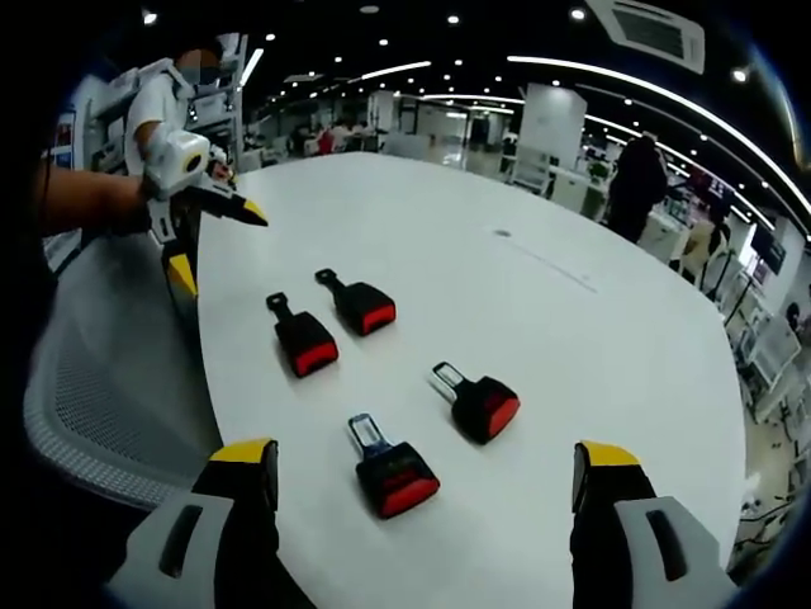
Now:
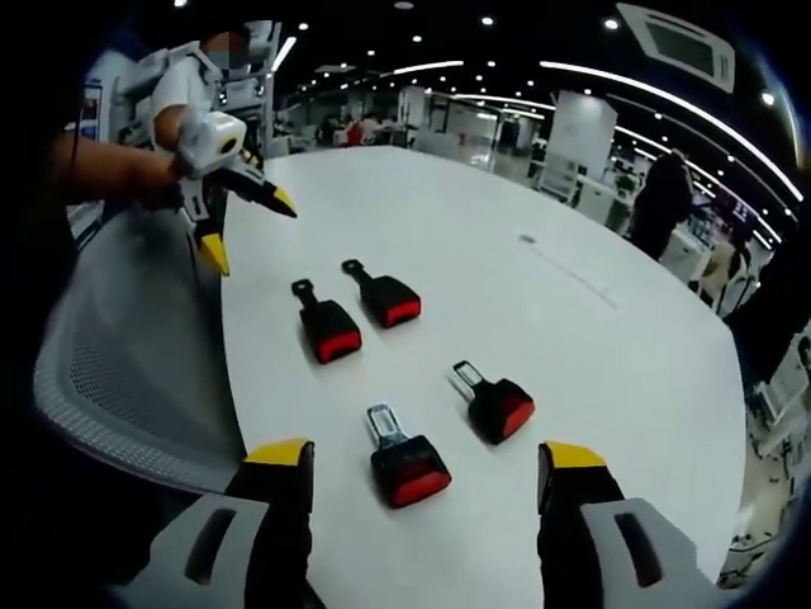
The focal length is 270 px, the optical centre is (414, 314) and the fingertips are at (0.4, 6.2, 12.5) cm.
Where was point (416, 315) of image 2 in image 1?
[391, 320]
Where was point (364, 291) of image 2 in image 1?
[338, 299]
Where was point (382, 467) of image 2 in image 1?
[368, 478]
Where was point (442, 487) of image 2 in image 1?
[431, 494]
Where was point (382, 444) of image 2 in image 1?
[366, 454]
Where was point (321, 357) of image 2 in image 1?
[298, 371]
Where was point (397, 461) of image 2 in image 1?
[382, 469]
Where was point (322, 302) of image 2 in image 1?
[296, 315]
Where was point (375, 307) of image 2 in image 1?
[350, 315]
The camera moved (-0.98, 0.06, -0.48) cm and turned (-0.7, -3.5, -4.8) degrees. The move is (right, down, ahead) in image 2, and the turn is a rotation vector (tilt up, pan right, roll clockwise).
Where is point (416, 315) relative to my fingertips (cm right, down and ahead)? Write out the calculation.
Match in image 1: (391, 320)
Lens distortion: small
Without the rotation = (391, 320) rotated by (0.7, 3.5, 4.8) degrees = (407, 315)
Shift in x = 407 - 416 = -9 px, too small to triangulate
Estimated depth: about 32.3 cm
Right of the camera = (x - centre x) * depth / focal length = (416 - 414) * 32.3 / 270 = 0.2 cm
Down from the camera = (y - centre y) * depth / focal length = (315 - 314) * 32.3 / 270 = 0.1 cm
From the fingertips = (right, down, depth) - fingertips = (0.2, 0.1, 32.3) - (0.4, 6.2, 12.5) = (-0.2, -6.1, 19.8) cm
Is that point where the fingertips would close? no
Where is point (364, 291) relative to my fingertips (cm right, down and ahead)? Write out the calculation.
Match in image 1: (338, 299)
Lens distortion: small
Without the rotation = (338, 299) rotated by (0.7, 3.5, 4.8) degrees = (357, 290)
Shift in x = 357 - 364 = -7 px, too small to triangulate
Estimated depth: about 32.8 cm
Right of the camera = (x - centre x) * depth / focal length = (364 - 414) * 32.8 / 270 = -6.1 cm
Down from the camera = (y - centre y) * depth / focal length = (291 - 314) * 32.8 / 270 = -2.8 cm
From the fingertips = (right, down, depth) - fingertips = (-6.1, -2.8, 32.8) - (0.4, 6.2, 12.5) = (-6.5, -9.0, 20.3) cm
Is that point where the fingertips would close? no
